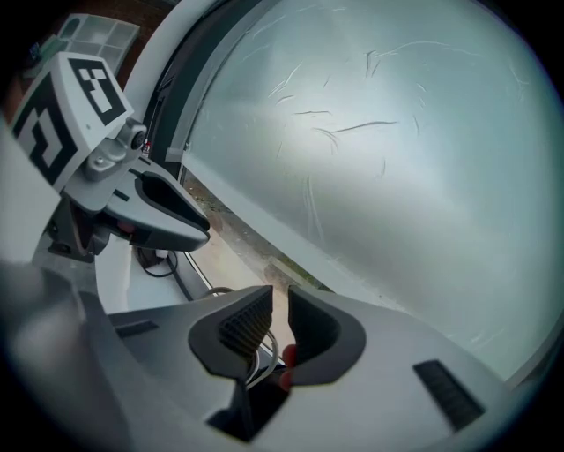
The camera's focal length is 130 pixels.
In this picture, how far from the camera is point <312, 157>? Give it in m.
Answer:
0.182 m
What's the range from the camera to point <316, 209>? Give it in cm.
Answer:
19.2 cm
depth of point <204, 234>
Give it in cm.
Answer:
12.3 cm
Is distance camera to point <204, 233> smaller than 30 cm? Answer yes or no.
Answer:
Yes
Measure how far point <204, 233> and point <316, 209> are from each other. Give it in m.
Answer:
0.150 m
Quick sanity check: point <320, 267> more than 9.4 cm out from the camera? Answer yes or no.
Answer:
Yes
